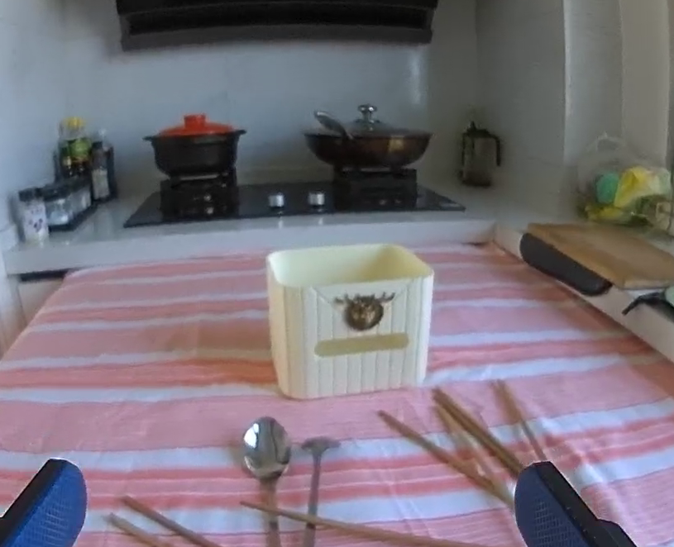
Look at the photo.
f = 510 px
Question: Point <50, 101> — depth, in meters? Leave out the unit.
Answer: 1.173

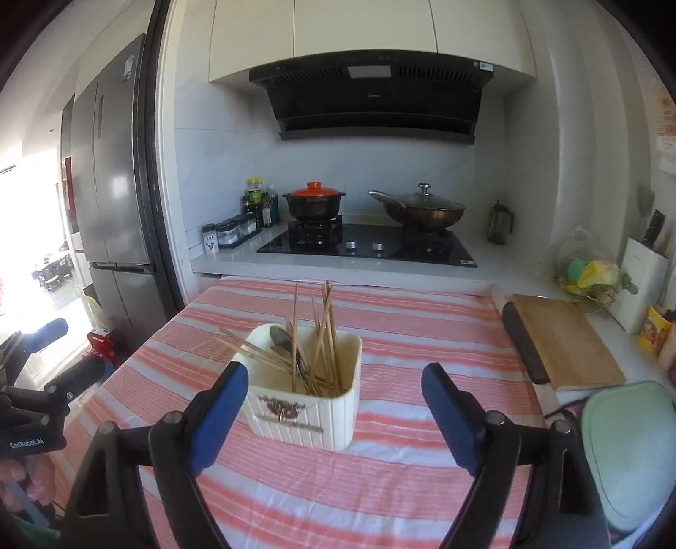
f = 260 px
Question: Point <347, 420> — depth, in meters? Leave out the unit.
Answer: 0.290

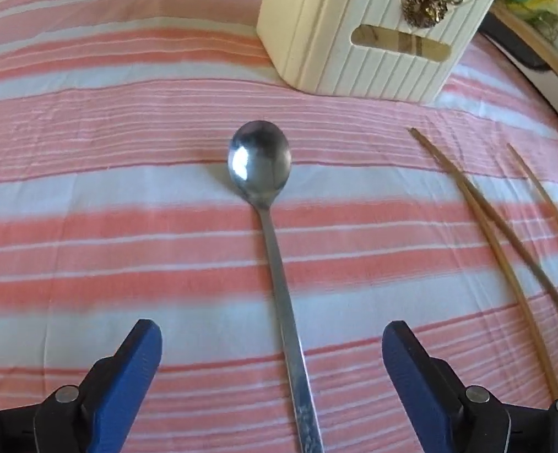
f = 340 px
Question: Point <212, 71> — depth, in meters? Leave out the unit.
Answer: 0.235

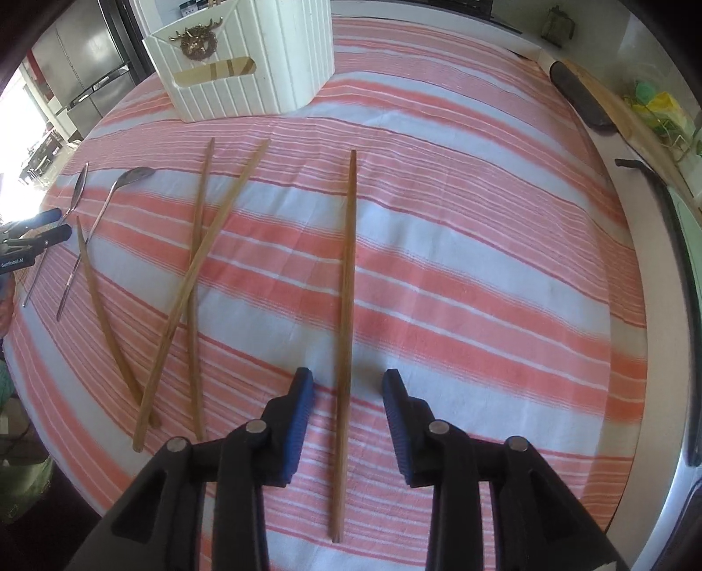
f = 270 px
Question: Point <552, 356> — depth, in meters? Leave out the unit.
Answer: 0.123

